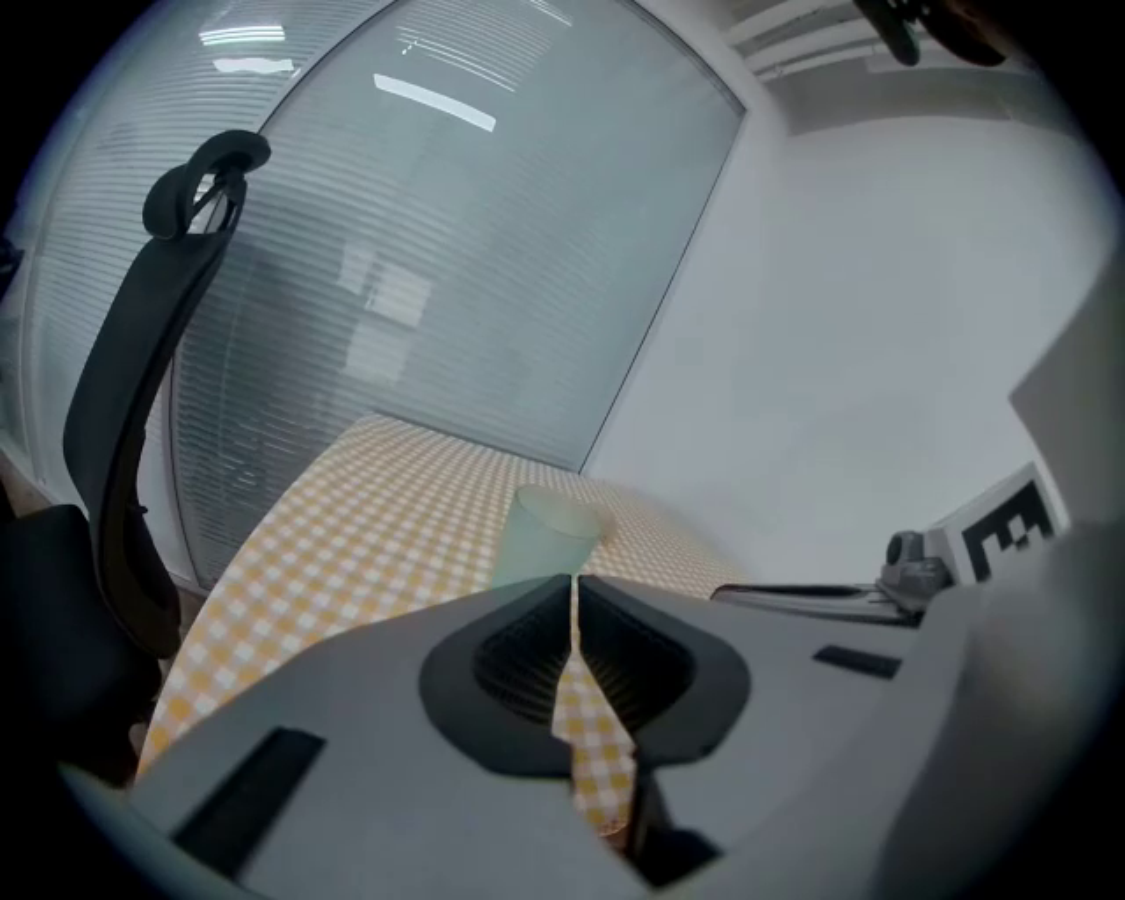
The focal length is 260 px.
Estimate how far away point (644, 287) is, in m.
0.631
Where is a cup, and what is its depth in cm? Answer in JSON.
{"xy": [549, 537], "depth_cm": 17.8}
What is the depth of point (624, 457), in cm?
78.5
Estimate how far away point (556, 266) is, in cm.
53.0
